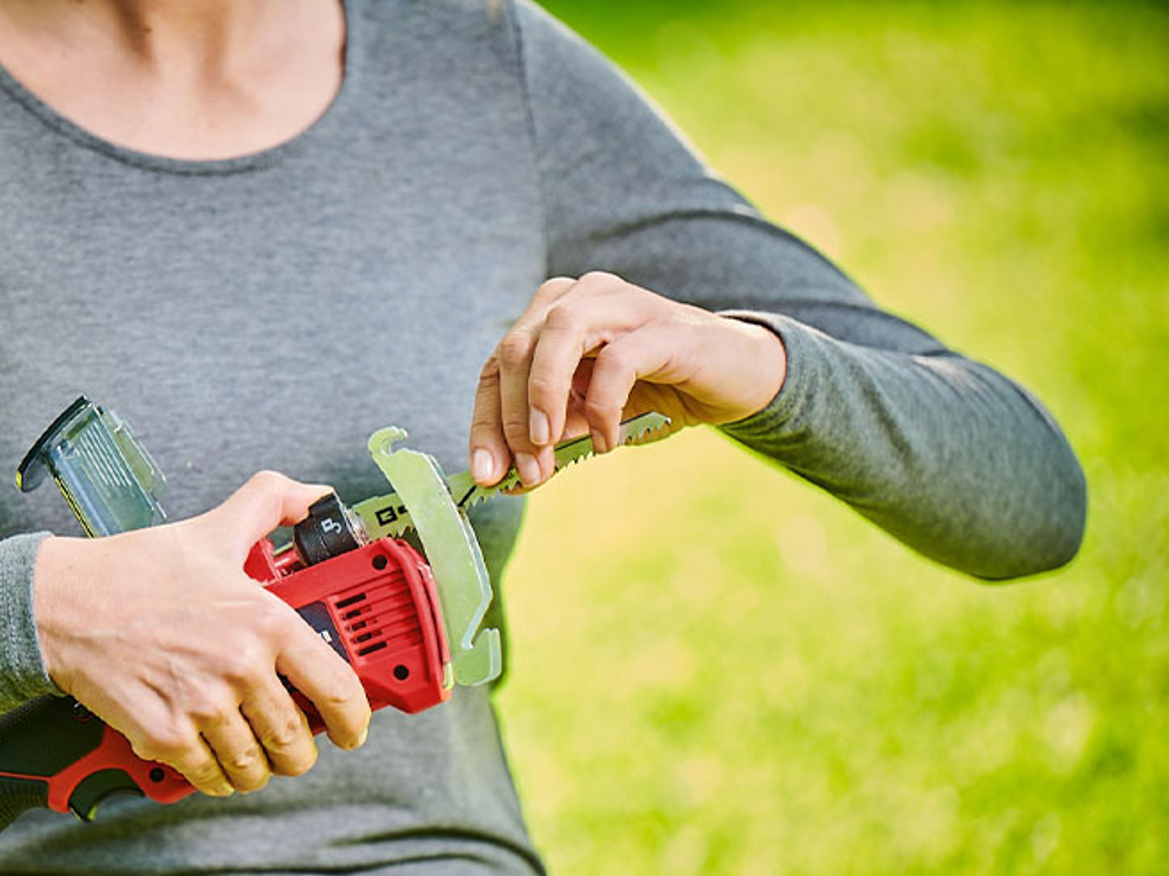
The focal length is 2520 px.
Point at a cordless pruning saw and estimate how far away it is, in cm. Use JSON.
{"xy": [74, 757], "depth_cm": 97.0}
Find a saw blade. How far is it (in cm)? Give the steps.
Position in the image: (477, 491)
Edges: (363, 525), (670, 421)
Span in the image = √((670 - 363)² + (525 - 421)²) = 324 px
Physical span ≈ 12.9 cm
Distance = focal length × physical span / span in the image = 2520 × 12.9 / 324 = 100.3 cm
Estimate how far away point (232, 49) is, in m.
1.122
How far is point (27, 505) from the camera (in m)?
1.063
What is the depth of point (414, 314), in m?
1.108
